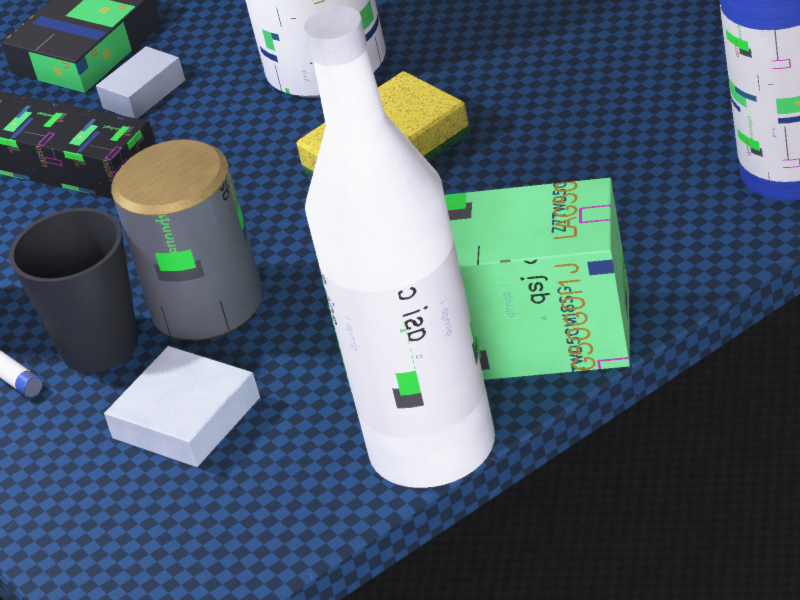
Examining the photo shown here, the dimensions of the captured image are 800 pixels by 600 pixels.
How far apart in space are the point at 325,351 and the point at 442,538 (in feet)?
2.630

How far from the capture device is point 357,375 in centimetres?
143.7

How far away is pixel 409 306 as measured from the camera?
4.560 feet

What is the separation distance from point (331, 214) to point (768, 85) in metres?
0.341

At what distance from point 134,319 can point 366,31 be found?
29.8cm

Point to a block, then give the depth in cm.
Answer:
(140, 82), 181.7 cm

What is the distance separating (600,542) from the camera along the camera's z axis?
2319mm

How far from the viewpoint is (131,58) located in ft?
6.047

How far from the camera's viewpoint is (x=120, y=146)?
5.688 ft

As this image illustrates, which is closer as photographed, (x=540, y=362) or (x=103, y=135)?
(x=540, y=362)

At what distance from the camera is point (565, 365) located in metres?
1.525

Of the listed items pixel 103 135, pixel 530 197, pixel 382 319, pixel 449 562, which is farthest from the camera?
pixel 449 562

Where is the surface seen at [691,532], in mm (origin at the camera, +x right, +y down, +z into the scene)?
(265, 211, 2308)

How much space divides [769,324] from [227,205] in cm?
105.0

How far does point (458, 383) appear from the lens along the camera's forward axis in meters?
1.438

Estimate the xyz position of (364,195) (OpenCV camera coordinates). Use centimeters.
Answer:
(-1.9, -5.6, 135.1)

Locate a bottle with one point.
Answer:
(392, 275)

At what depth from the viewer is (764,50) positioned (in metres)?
1.546

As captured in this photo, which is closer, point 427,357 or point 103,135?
point 427,357
